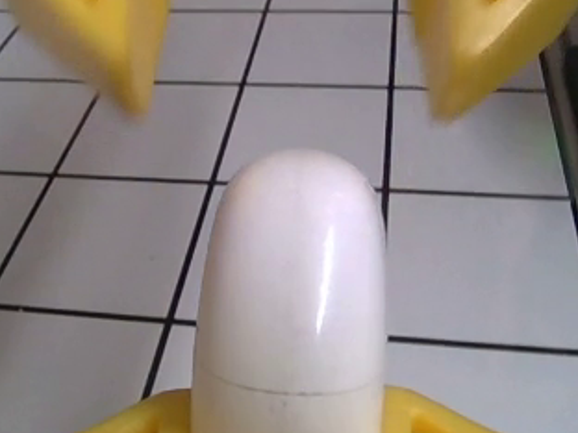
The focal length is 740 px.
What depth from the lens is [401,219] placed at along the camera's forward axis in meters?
0.398

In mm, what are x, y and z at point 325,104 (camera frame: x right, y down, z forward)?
(23, -73, 474)

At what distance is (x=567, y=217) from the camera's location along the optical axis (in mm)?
392

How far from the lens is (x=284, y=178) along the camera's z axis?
77mm

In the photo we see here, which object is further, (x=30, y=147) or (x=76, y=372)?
(x=30, y=147)

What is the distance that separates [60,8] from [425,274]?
0.984ft

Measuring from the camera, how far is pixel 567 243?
1.244 feet

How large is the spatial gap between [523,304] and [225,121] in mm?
217

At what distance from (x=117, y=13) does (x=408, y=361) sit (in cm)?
27.1

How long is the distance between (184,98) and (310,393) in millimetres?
437

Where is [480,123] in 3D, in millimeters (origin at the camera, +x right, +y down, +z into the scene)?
(118, -58, 452)

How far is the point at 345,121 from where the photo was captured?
0.462 metres

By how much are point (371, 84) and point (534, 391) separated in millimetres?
239

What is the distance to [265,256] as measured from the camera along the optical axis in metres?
0.072

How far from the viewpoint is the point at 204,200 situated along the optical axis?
16.47 inches

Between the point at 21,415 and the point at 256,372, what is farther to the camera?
the point at 21,415

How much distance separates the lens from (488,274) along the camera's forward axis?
0.368 meters

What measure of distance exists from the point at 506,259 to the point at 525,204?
0.141 ft

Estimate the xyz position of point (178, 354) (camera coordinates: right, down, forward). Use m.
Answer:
(-0.052, 0.064, 0.345)

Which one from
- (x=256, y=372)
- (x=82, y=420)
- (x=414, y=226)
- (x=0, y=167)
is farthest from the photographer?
(x=0, y=167)

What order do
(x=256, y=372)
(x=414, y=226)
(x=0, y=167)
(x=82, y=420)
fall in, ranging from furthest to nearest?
(x=0, y=167), (x=414, y=226), (x=82, y=420), (x=256, y=372)

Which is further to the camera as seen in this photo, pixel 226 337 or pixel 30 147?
pixel 30 147

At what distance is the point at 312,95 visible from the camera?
0.484 m
